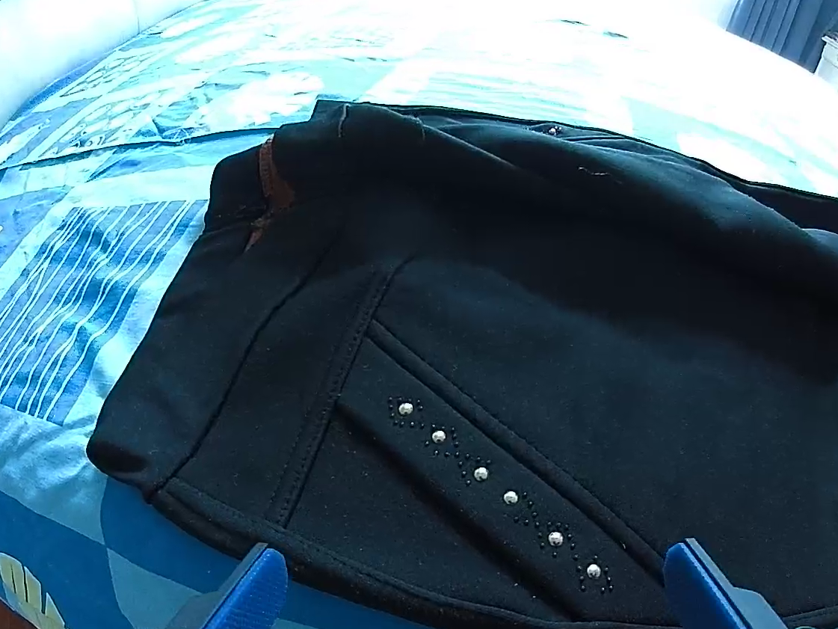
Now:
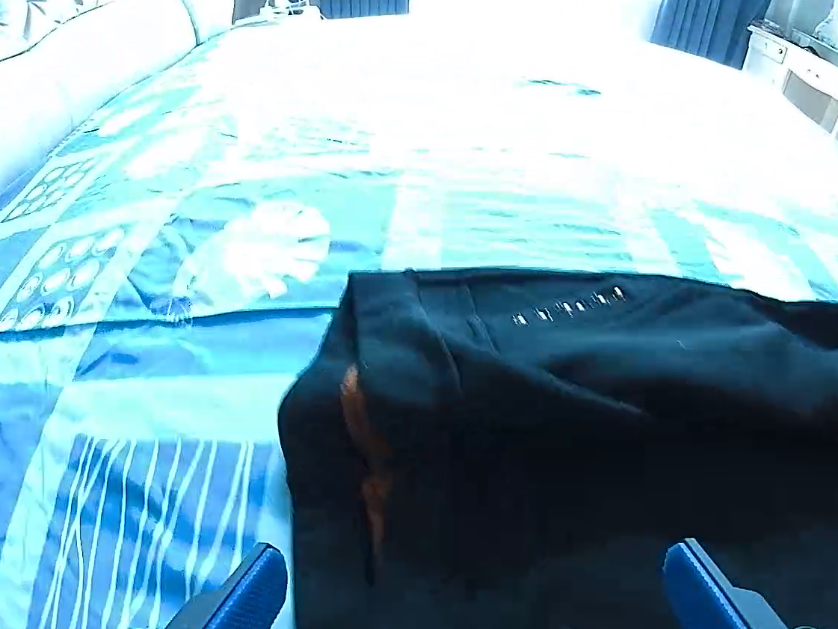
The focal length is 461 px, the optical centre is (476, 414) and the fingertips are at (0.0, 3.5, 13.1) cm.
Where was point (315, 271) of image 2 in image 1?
[297, 110]
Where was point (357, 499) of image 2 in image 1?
[249, 225]
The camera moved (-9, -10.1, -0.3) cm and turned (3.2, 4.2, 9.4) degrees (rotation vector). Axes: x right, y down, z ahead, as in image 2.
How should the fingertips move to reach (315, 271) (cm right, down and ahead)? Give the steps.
In image 1: (297, 110)
Lens distortion: too large to triangulate
Depth by eye ~ 29.1 cm
Right of the camera ~ -11.0 cm
Down from the camera ~ -9.8 cm
From the fingertips = (right, down, depth) - fingertips = (-11.0, -9.8, 29.1) - (0.0, 3.5, 13.1) = (-11.0, -13.3, 16.0) cm
Between the fingers? no
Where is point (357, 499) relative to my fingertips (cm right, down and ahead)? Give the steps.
In image 1: (249, 225)
Lens distortion: too large to triangulate
Depth by eye ~ 19.6 cm
Right of the camera ~ -5.2 cm
Down from the camera ~ 3.7 cm
From the fingertips = (right, down, depth) - fingertips = (-5.2, 3.7, 19.6) - (0.0, 3.5, 13.1) = (-5.2, 0.2, 6.5) cm
Between the fingers? no
